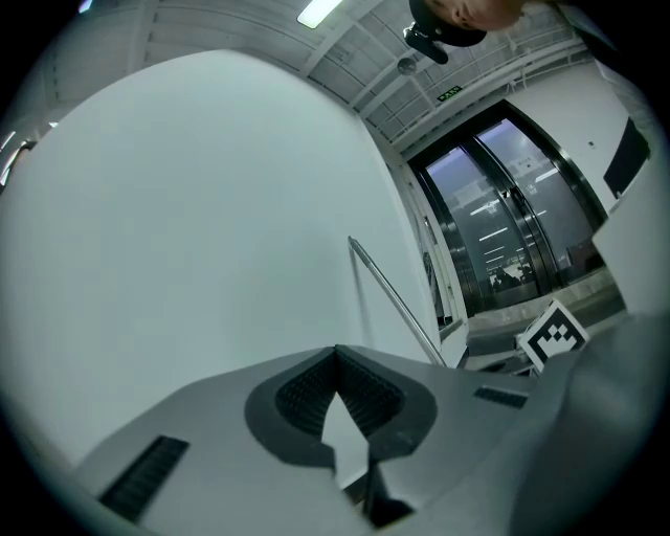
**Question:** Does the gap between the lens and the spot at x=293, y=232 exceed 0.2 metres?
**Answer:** yes

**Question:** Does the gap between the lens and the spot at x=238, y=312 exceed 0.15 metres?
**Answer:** yes

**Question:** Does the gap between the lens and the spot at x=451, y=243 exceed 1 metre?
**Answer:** yes

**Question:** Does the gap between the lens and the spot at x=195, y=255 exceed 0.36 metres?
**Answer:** no

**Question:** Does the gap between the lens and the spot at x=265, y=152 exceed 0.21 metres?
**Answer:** yes

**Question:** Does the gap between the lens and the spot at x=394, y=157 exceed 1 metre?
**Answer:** yes

